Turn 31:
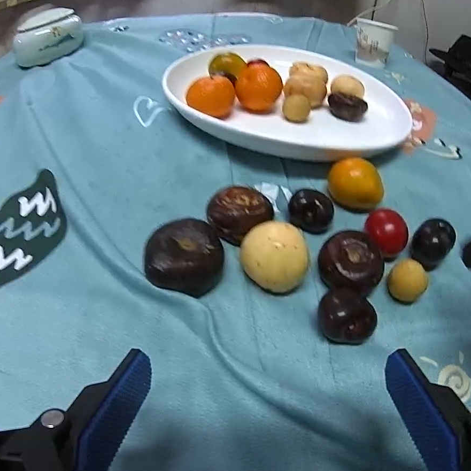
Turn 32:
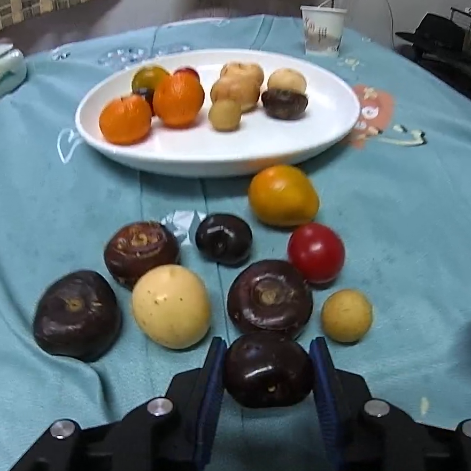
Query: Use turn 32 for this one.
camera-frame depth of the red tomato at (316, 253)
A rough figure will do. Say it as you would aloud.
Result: Six inches
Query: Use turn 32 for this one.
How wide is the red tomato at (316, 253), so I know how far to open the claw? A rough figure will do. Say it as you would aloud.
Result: One inch
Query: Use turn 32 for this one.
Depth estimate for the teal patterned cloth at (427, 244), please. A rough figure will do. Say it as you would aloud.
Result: Eight inches
